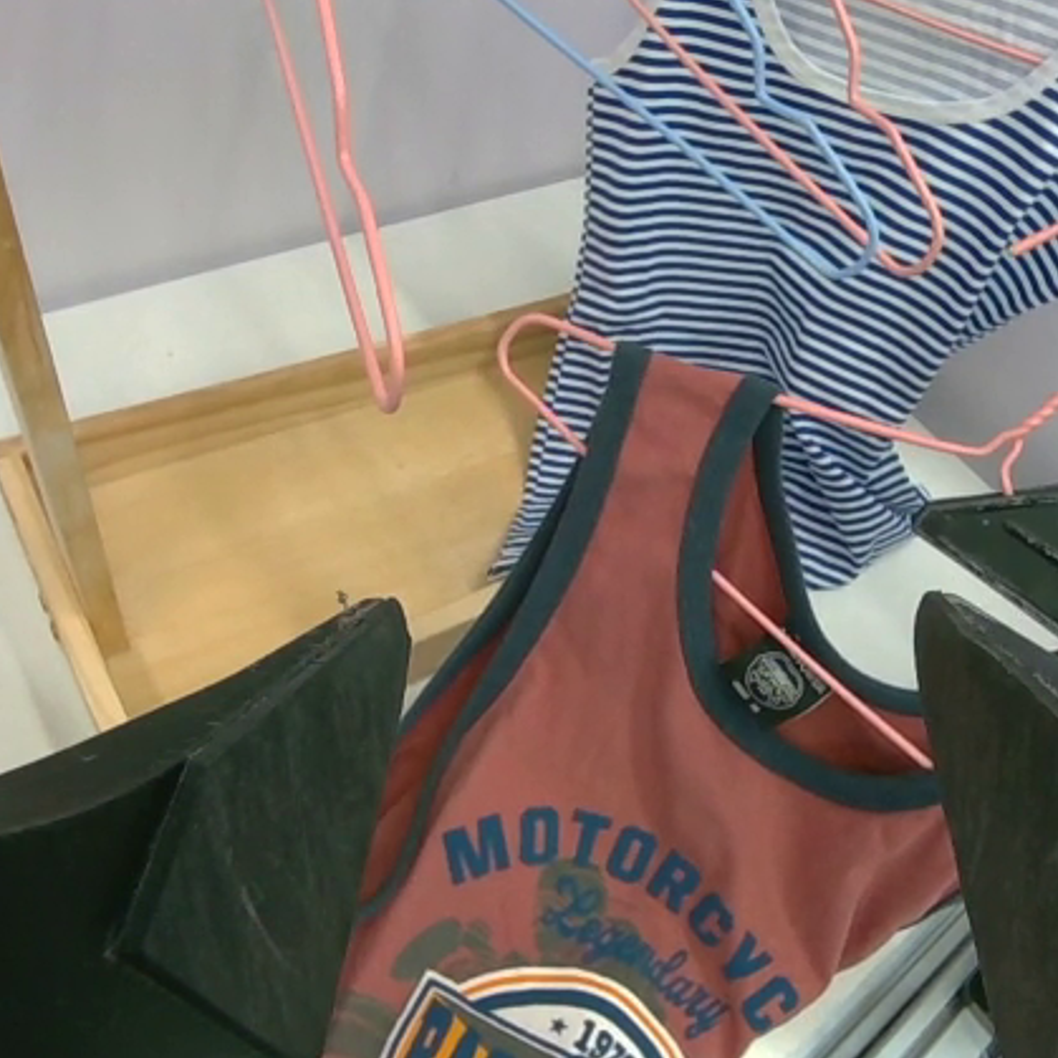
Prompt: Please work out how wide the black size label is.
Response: about 1.5 inches

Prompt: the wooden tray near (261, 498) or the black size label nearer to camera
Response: the black size label

